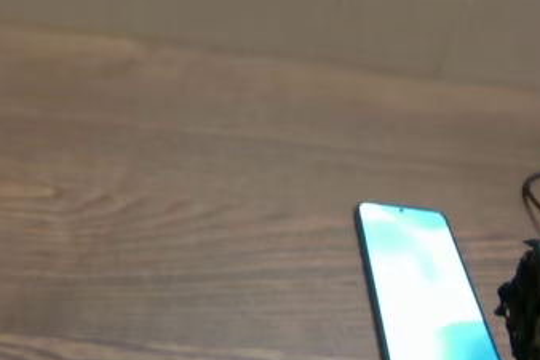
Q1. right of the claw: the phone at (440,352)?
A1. Yes.

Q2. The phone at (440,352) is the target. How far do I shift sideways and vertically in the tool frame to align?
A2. 133mm right, then 212mm down.

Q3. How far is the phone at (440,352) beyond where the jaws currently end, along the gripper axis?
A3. 153mm.

